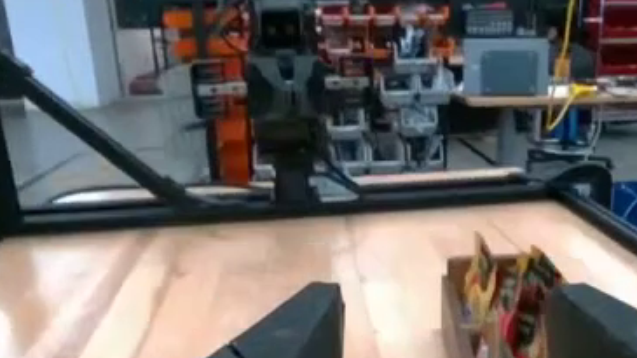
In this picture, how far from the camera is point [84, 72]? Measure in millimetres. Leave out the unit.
4909
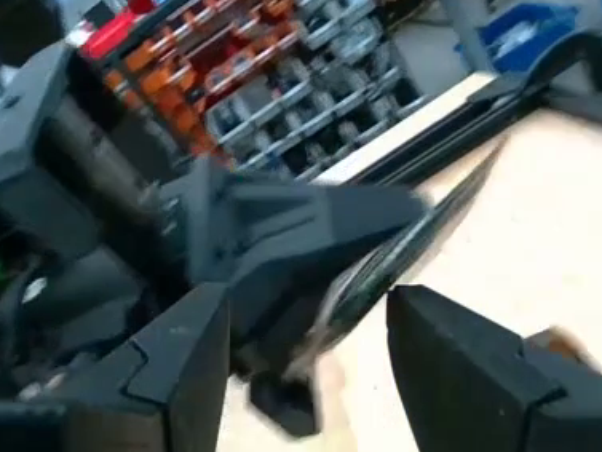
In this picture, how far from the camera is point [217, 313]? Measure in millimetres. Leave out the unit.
85
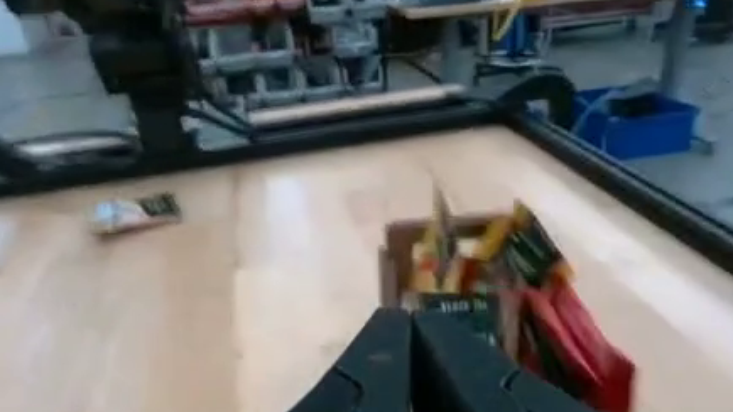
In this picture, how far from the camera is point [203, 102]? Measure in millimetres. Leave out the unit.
598
